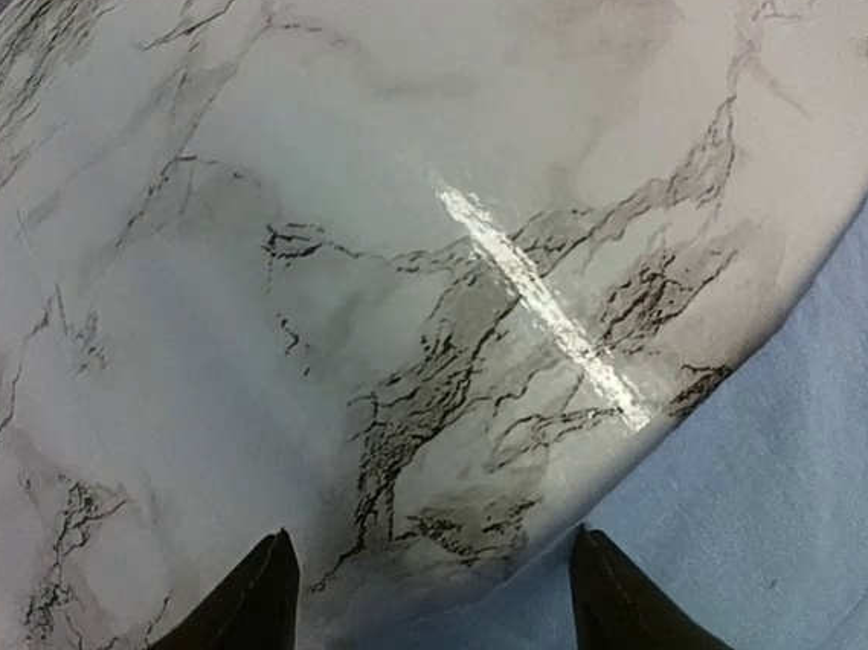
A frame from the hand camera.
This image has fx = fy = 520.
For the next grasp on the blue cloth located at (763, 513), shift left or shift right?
Right
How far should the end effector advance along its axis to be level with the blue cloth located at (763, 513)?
~0.007 m
